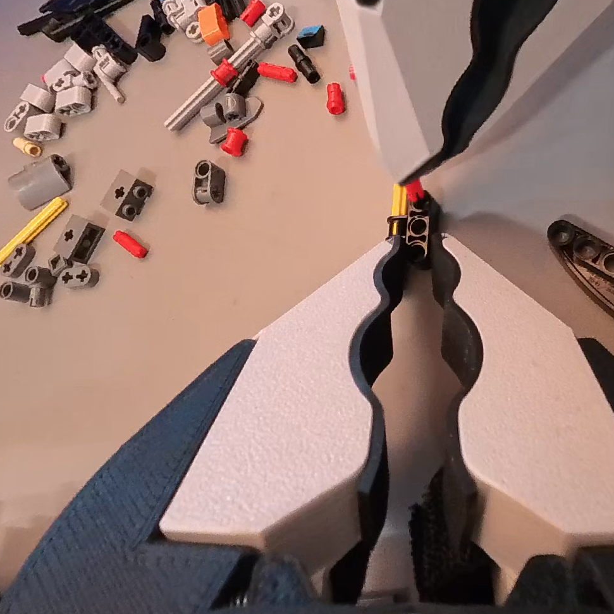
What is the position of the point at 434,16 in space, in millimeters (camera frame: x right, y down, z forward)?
(22, -50, 83)

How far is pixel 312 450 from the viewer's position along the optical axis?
2.98 inches

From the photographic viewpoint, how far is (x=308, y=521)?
2.66 inches

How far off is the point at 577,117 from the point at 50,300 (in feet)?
0.674

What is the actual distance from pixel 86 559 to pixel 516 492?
0.053 m

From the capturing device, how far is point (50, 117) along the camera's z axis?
240mm

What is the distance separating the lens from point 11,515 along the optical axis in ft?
0.702

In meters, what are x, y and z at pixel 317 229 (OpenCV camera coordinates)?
(0.006, -0.026, 0.174)

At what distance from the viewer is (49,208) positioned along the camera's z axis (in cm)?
23.2

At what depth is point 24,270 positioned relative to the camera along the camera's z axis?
8.89 inches

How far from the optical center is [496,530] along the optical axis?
2.58 inches

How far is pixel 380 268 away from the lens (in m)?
0.115

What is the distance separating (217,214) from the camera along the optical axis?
196 millimetres

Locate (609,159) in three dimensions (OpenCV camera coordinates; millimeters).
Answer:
(87, -42, 130)
